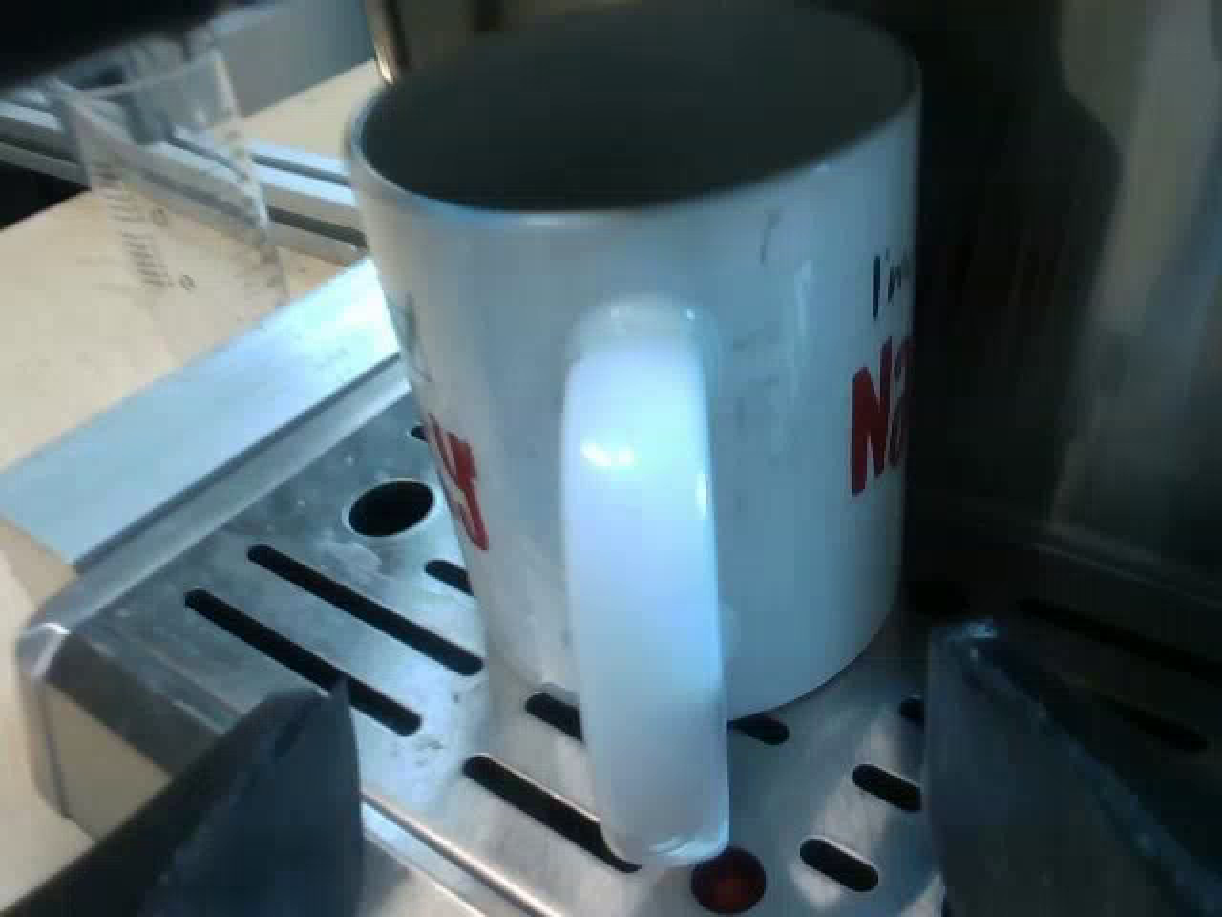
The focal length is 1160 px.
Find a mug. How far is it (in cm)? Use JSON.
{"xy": [638, 214], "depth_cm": 13.8}
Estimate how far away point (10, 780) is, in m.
0.279
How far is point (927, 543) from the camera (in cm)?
22.4
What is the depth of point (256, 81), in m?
0.671
